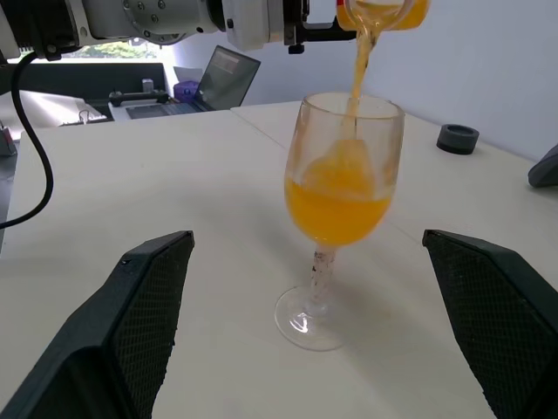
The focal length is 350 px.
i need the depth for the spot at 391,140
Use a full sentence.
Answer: Looking through the camera, the spot at 391,140 is about 18.3 centimeters away.
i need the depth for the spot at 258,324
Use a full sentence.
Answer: Looking through the camera, the spot at 258,324 is about 26.5 centimeters away.
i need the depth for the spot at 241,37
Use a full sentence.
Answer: Looking through the camera, the spot at 241,37 is about 23.3 centimeters away.
